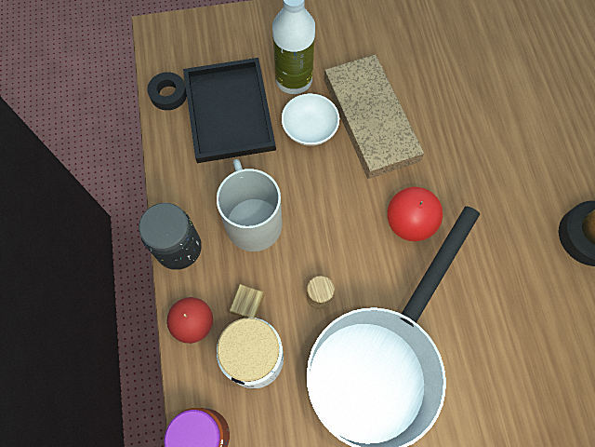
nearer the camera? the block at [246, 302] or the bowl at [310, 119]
block
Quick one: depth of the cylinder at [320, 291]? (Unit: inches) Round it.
29
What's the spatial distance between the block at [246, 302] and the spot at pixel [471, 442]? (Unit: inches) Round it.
14
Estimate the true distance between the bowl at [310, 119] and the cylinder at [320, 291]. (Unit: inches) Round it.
12
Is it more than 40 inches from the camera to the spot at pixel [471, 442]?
no
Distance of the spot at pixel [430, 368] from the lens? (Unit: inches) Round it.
28
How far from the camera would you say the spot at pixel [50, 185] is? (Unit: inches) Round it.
51
